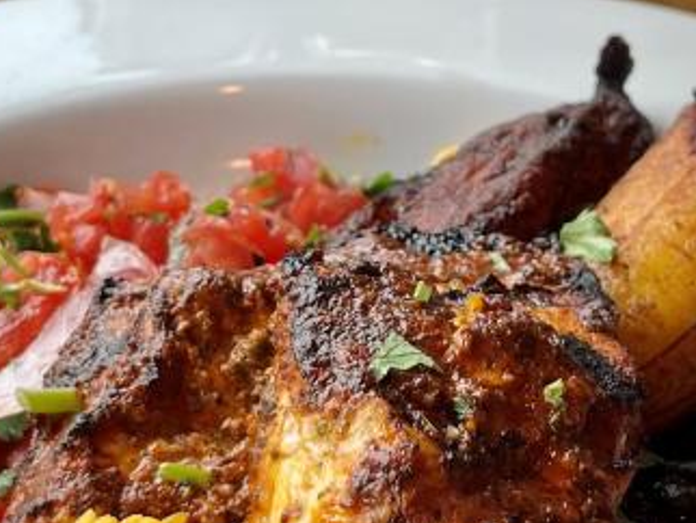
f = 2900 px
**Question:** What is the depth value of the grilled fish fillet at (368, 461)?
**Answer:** It's 44.2 centimetres away.

